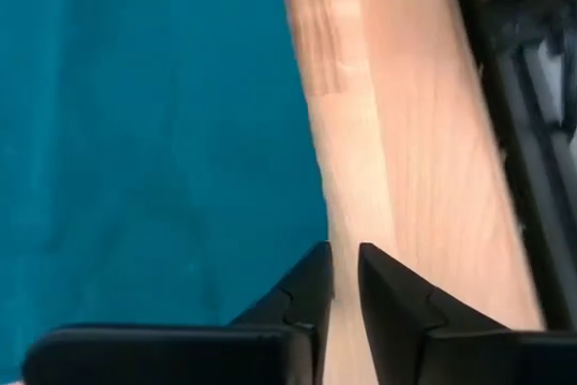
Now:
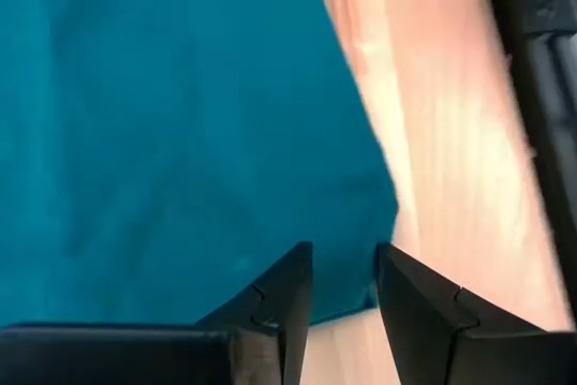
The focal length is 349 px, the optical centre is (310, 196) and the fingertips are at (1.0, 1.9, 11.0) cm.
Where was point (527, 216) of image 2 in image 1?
[496, 211]
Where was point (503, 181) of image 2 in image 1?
[474, 180]
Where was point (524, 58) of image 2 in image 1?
[494, 71]
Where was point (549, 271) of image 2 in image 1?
[517, 263]
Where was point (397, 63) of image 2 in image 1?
[374, 81]
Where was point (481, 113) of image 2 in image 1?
[453, 120]
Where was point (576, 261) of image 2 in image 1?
[542, 253]
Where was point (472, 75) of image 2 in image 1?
[444, 89]
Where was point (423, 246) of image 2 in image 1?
[398, 245]
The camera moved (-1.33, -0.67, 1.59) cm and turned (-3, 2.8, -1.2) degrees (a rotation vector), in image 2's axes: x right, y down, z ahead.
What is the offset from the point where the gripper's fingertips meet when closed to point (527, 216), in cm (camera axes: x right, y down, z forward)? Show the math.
Same point in image 1: (496, 211)
Lens distortion: small
Without the rotation = (496, 211) rotated by (3, -2.8, 1.2) degrees = (474, 196)
Disparity in x = 474 − 527 = -53 px
Pixels from centre = 474 − 310 = 164 px
Depth = (focal length × move right − pixels from centre × move ahead) / disparity = (349 × (-1.33) − 164 × 1.59) / (-53) = (-464.17 − 260.76) / (-53) = -724.93 / (-53) = 13.7 cm
Right of the camera = (x − centre x) × depth / focal length = (527 − 310) × 13.7 / 349 = 8.5 cm
Down from the camera = (y − centre y) × depth / focal length = (216 − 196) × 13.7 / 349 = 0.8 cm
From the fingertips = (right, down, depth) − fingertips = (8.5, 0.8, 13.7) − (1.0, 1.9, 11.0) = (7.5, -1.1, 2.7) cm
Would closing now pinch that exact spot? no
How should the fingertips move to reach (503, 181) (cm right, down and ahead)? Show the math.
Same point in image 1: (474, 180)
Lens distortion: small
Without the rotation = (474, 180) rotated by (3, -2.8, 1.2) degrees = (455, 165)
Disparity in x = 455 − 503 = -48 px
Pixels from centre = 455 − 310 = 145 px
Depth = (focal length × move right − pixels from centre × move ahead) / disparity = (349 × (-1.33) − 145 × 1.59) / (-48) = (-464.17 − 230.55) / (-48) = -694.72 / (-48) = 14.5 cm
Right of the camera = (x − centre x) × depth / focal length = (503 − 310) × 14.5 / 349 = 8.0 cm
Down from the camera = (y − centre y) × depth / focal length = (181 − 196) × 14.5 / 349 = -0.6 cm
From the fingertips = (right, down, depth) − fingertips = (8.0, -0.6, 14.5) − (1.0, 1.9, 11.0) = (7.0, -2.5, 3.5) cm
Would closing now pinch that exact spot? no
